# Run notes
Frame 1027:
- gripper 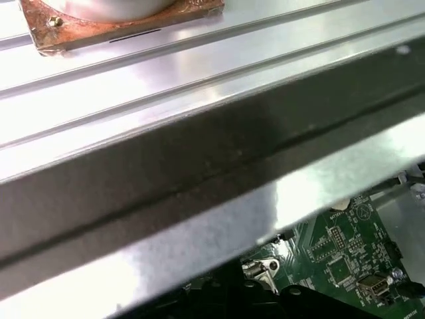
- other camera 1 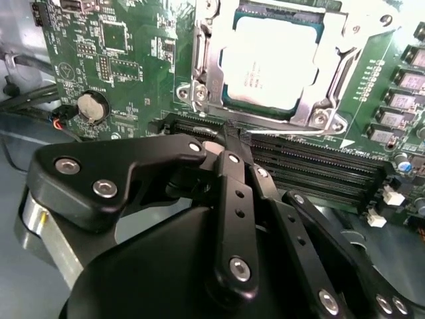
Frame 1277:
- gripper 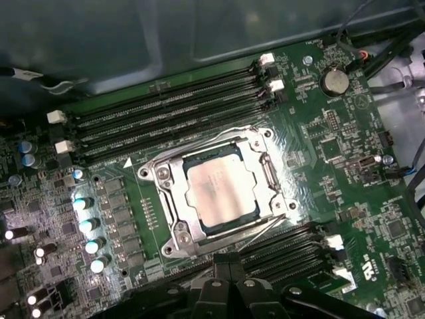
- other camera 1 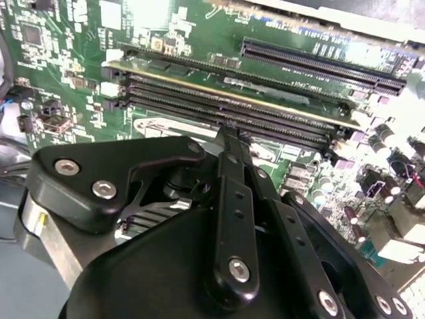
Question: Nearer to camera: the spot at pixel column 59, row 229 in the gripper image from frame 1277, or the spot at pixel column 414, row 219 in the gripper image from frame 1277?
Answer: The spot at pixel column 59, row 229 in the gripper image from frame 1277 is closest.

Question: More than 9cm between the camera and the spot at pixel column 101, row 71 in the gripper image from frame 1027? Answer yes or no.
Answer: Yes

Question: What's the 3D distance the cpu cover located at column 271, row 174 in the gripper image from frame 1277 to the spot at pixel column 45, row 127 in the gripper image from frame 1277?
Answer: Around 16.1cm, point to point.

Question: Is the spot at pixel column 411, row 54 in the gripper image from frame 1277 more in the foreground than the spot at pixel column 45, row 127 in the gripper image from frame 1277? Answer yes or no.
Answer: No

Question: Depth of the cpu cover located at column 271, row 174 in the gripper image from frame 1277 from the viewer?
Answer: 18.9cm or so.

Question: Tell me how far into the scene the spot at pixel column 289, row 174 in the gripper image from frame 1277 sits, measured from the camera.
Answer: Depth: 19.6cm.

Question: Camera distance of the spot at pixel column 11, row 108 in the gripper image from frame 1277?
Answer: It's 16.6cm away.

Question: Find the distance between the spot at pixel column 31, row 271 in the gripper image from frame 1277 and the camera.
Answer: About 16.9cm from the camera.

